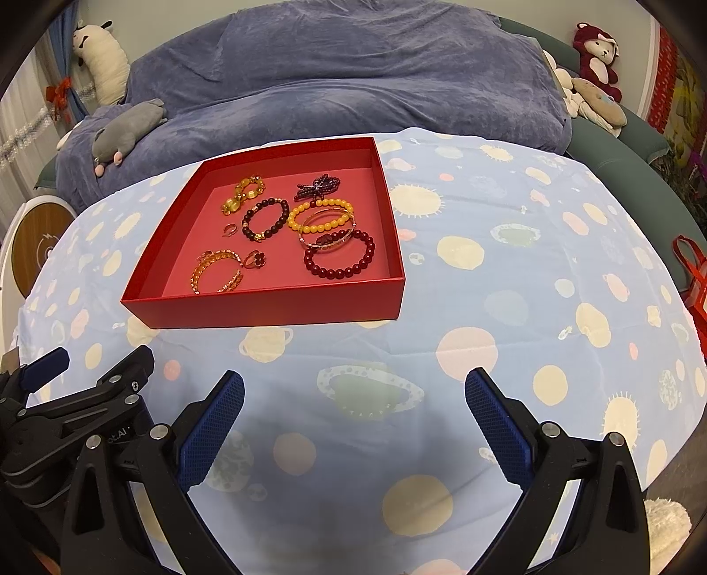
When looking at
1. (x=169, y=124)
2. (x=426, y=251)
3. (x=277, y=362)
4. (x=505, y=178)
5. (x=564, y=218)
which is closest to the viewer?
(x=277, y=362)

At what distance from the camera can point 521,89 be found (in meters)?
0.754

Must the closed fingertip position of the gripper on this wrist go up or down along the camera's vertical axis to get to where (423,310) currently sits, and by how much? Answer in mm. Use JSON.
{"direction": "up", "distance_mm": 26}

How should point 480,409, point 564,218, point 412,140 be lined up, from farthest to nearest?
point 412,140 → point 564,218 → point 480,409

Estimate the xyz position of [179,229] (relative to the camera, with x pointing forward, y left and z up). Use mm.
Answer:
(271, 210, 82)

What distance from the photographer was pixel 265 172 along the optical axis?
0.338 meters

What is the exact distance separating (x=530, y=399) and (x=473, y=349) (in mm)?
63

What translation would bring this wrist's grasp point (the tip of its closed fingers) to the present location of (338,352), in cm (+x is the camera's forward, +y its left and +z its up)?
(7.1, 1.4, -0.4)

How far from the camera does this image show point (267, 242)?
10.70 inches

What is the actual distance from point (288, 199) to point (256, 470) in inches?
11.31

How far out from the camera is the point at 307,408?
0.177 m

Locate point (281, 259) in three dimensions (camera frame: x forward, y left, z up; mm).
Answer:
(256, 71, 37)

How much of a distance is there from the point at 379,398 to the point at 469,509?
0.105 m

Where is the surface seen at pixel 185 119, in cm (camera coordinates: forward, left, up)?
(82.5, 73.6, 77.3)

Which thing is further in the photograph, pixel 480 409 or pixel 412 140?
pixel 412 140

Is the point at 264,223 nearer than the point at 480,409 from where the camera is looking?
No

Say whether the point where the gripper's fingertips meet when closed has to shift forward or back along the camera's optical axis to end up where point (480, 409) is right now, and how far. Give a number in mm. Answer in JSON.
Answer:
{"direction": "back", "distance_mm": 41}

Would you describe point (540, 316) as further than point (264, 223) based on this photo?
No

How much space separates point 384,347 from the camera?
0.656ft

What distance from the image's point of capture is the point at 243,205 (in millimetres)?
314

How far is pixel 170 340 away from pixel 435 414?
9.13 inches

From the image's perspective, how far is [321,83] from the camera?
812mm

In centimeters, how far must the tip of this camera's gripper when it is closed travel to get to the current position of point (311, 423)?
7.2

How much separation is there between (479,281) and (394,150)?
0.863 ft

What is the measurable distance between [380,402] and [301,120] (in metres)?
0.853

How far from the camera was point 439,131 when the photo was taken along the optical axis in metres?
0.755

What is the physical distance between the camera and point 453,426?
0.163 m
